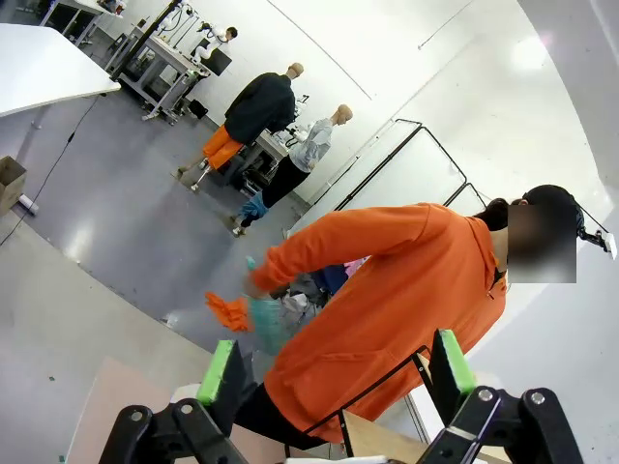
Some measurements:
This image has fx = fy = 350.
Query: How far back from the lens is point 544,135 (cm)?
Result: Roughly 258.0 cm.
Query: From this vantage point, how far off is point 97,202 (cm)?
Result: It's about 206.4 cm away.
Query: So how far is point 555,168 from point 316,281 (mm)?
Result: I get 2130 mm.
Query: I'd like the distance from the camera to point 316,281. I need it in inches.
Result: I'd say 96.7 in.
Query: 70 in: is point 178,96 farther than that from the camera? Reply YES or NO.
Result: YES
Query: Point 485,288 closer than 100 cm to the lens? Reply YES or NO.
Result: YES
